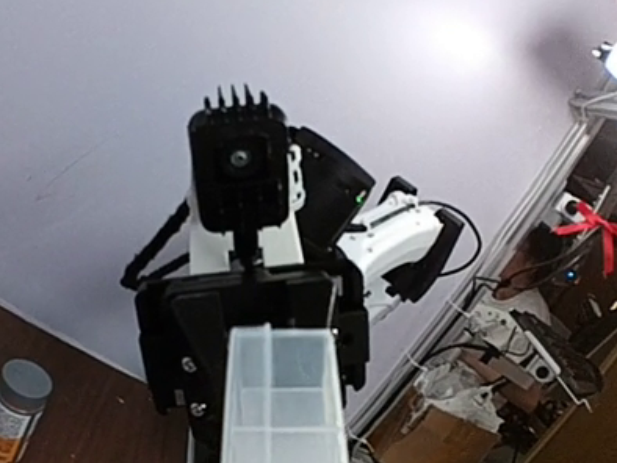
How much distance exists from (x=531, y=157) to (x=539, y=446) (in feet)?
8.901

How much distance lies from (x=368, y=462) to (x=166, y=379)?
77.8 cm

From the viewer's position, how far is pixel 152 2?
0.645 metres

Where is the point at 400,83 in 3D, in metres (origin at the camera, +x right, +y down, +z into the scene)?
(0.131, -0.211, 0.726)

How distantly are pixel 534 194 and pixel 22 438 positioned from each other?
2.572 feet

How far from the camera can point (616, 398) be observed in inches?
100.17

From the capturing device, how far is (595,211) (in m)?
0.660

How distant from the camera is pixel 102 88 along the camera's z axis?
0.667m

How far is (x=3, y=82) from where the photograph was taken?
0.639m

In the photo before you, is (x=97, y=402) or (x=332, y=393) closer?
(x=332, y=393)

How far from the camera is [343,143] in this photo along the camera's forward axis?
0.739 meters

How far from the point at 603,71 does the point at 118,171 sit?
78.4cm

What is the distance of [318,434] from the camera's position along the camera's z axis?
0.088m

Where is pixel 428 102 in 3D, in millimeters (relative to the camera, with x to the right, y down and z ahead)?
(174, -188, 740)

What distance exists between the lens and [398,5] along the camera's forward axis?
0.694 m

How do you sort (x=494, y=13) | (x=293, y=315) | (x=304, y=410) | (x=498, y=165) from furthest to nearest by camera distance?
1. (x=498, y=165)
2. (x=494, y=13)
3. (x=293, y=315)
4. (x=304, y=410)

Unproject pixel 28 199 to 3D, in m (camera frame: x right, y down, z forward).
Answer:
(-0.403, -0.051, 0.689)

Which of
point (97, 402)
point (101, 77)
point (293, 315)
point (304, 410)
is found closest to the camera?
point (304, 410)

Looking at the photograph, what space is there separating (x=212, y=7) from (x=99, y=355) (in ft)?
1.795

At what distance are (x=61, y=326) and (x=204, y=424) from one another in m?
0.639

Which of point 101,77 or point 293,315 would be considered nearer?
point 293,315

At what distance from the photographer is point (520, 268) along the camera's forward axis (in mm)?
809

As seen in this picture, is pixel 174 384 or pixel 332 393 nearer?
pixel 332 393
